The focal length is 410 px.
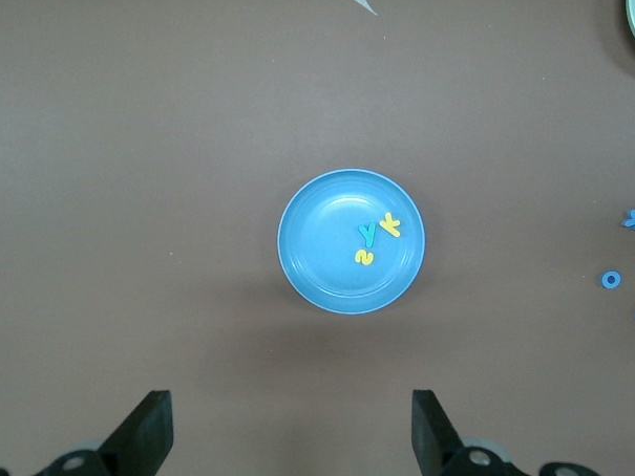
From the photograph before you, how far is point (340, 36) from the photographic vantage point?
542 millimetres

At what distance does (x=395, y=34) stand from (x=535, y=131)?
0.751ft

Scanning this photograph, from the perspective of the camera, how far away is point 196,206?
1.892ft

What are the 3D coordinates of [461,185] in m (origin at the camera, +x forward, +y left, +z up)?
(0.557, -0.197, 0.073)

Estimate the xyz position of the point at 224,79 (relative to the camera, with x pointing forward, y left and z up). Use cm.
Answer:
(55.5, 12.7, 21.6)

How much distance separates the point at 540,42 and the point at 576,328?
0.396 meters

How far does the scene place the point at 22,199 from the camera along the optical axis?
58.7 centimetres

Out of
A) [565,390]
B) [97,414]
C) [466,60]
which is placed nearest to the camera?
[466,60]

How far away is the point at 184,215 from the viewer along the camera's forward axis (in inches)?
22.80

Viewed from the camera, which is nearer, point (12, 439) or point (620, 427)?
point (620, 427)

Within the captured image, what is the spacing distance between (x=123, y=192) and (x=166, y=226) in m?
0.078

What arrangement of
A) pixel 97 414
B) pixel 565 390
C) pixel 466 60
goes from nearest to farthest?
pixel 466 60
pixel 565 390
pixel 97 414

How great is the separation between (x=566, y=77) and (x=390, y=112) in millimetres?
234

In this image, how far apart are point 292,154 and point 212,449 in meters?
0.464

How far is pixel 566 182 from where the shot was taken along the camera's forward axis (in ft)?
1.806

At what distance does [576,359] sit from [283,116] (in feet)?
1.776

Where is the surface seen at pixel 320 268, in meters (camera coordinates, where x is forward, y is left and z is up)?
(0.569, -0.004, -0.043)

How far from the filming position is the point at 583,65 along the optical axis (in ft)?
1.747

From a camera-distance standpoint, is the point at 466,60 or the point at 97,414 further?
the point at 97,414

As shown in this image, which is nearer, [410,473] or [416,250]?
[416,250]

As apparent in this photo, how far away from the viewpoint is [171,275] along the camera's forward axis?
1.937 feet

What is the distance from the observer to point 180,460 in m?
0.625

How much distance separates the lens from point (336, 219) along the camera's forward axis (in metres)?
0.561
